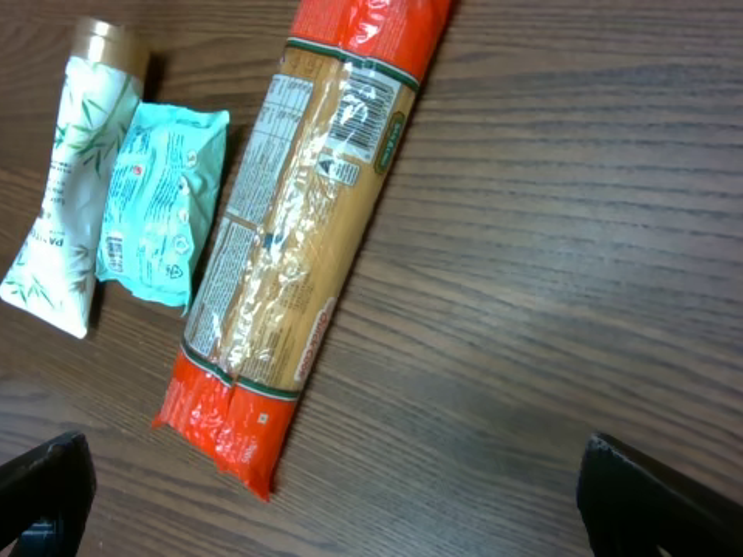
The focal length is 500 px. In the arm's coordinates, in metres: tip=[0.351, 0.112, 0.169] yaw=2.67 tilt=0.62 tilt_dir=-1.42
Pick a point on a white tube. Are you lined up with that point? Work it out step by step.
White tube: pixel (50, 280)
Going straight down, the gripper lands at: (467, 366)
Gap right in the picture ≈ -0.281 m
Gap up in the picture ≈ 0.047 m
Picture right, in the arm's axes = (cos(yaw), sin(yaw)) = (cos(2.67), sin(2.67)) = (-0.891, 0.454)
Picture up, in the arm's axes = (-sin(yaw), cos(yaw)) = (-0.454, -0.891)
Move = gap right × picture right + gap up × picture up = -0.281 × (-0.891, 0.454) + 0.047 × (-0.454, -0.891) = (0.229, -0.169) m
Goal = tip + move = (0.351, 0.112) + (0.229, -0.169) = (0.580, -0.057) m
Distance to move = √(0.229² + (-0.169)²) = 0.285 m
Lined up (within 0.02 m)? 0.285 ≥ 0.02, so no
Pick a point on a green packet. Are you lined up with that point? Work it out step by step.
Green packet: pixel (160, 208)
Going straight down, the gripper lands at: (467, 366)
Gap right in the picture ≈ -0.185 m
Gap up in the picture ≈ 0.092 m
Picture right, in the arm's axes = (cos(yaw), sin(yaw)) = (cos(2.67), sin(2.67)) = (-0.891, 0.454)
Picture up, in the arm's axes = (-sin(yaw), cos(yaw)) = (-0.454, -0.891)
Move = gap right × picture right + gap up × picture up = -0.185 × (-0.891, 0.454) + 0.092 × (-0.454, -0.891) = (0.123, -0.166) m
Goal = tip + move = (0.351, 0.112) + (0.123, -0.166) = (0.474, -0.054) m
Distance to move = √(0.123² + (-0.166)²) = 0.207 m
Lined up (within 0.02 m)? 0.207 ≥ 0.02, so no
